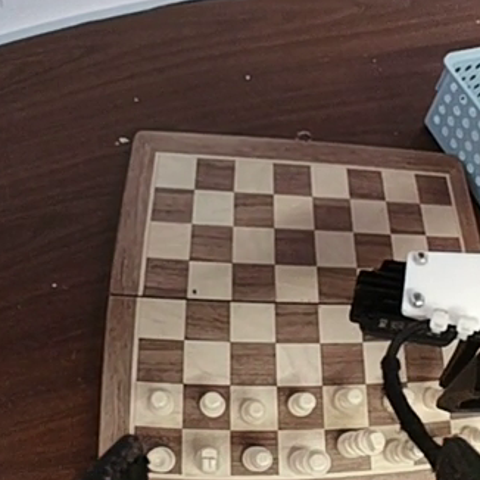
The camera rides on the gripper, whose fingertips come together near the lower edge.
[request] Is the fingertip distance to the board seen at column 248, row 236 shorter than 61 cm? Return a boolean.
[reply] True
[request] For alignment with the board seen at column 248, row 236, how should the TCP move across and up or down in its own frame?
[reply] Left 3.4 cm, then down 8.3 cm
